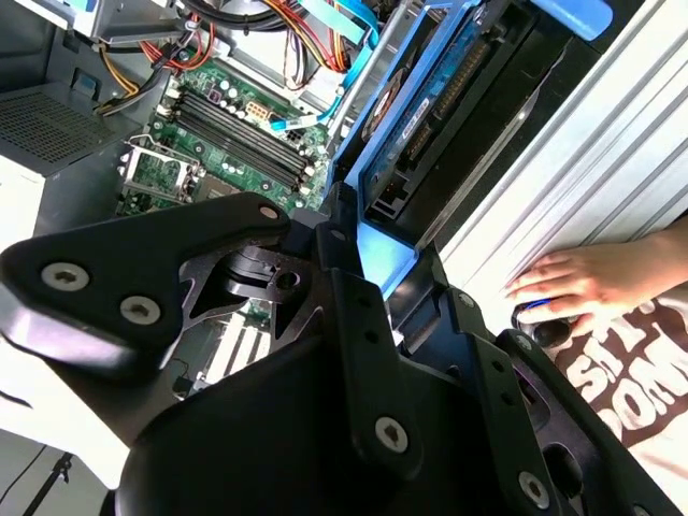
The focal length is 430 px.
At what distance from the camera does point x=95, y=95 appear? A rough figure will do. Tell me briefly. 41 centimeters, roughly.
Estimate the camera's range to point x=312, y=277. A rough figure will do. Tell me briefly. Close to 11 centimeters.
For this image, determine the depth of point x=542, y=72. A rough figure will do. Tell me briefly. Estimated at 13 centimeters.
Depth estimate for point x=144, y=341, please. A rough figure will do. Answer in a sentence. It's roughly 6 centimeters from the lens.
I'm trying to figure out if point x=403, y=202 or point x=501, y=393 is closer to the camera. Which? Answer in a sentence. Point x=501, y=393 is in front.
Quick one: depth of point x=232, y=488? A rough figure will do. Tell me briefly. Estimated at 5 centimeters.
For the log: distance between point x=403, y=202 and point x=232, y=488? A rough figure will do. Answer in a sentence. That's roughly 11 centimeters.
